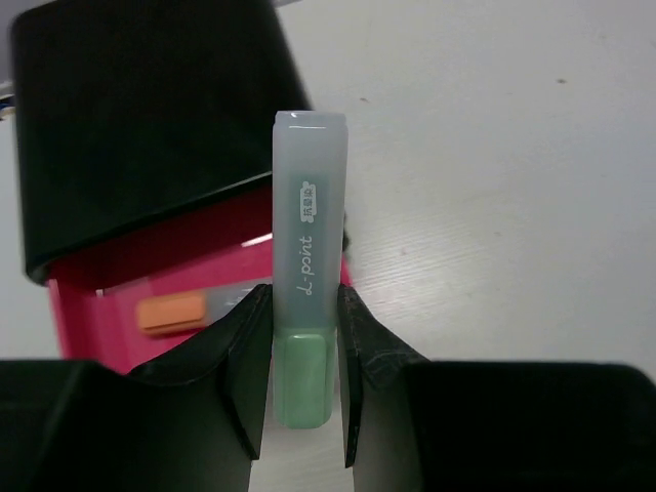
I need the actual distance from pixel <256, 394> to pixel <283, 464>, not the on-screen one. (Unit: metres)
Going straight from pixel <256, 394> to pixel <283, 464> covers 0.278 m.
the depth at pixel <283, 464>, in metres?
Measured from the camera, pixel <283, 464> is 0.340 m away.
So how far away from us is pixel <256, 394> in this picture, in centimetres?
The distance from the camera to pixel <256, 394> is 10.4 cm.
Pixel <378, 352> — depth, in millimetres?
The estimated depth of pixel <378, 352> from the camera is 84 mm.
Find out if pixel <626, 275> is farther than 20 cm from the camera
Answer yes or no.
Yes.
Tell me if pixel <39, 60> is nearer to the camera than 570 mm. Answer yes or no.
Yes.
